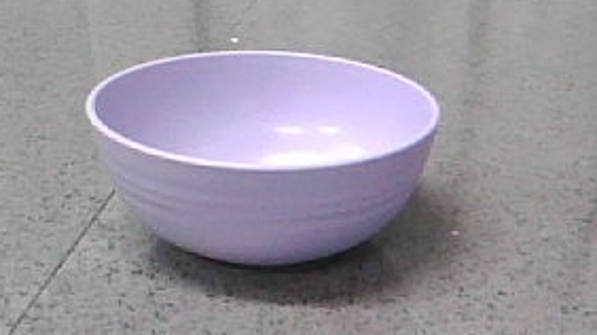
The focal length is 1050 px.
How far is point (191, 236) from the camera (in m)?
0.37
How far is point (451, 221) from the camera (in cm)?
44.9
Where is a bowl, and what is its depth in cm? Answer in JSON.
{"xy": [333, 132], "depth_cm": 45.6}
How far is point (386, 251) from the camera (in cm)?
42.0
